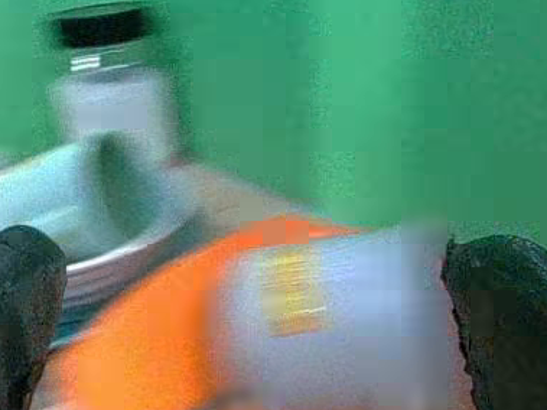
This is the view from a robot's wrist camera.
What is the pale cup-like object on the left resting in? What looks like a dish or bowl.
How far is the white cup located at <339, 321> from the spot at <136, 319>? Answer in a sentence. The 3D distance between the white cup located at <339, 321> and the spot at <136, 319> comes to 0.094 m.
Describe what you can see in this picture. The photo is blurry and shows a few items in front of a green background, with dark gripper fingers at the left and right edges. A whitish object with a yellow patch is in front, over something bright orange. On the left are a pale, cup-like object lying in a dish or bowl and a pale container with a black top.
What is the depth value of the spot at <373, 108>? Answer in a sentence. Measured from the camera, the spot at <373, 108> is 0.368 m away.
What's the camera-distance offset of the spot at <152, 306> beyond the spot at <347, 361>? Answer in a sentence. Taking the spot at <347, 361> as the reference, the spot at <152, 306> is farther away by 0.060 m.
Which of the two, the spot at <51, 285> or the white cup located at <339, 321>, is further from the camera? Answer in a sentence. Comparing the spot at <51, 285> with the white cup located at <339, 321>, the object at greater depth is the white cup located at <339, 321>.
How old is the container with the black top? Can't tell from the photo.
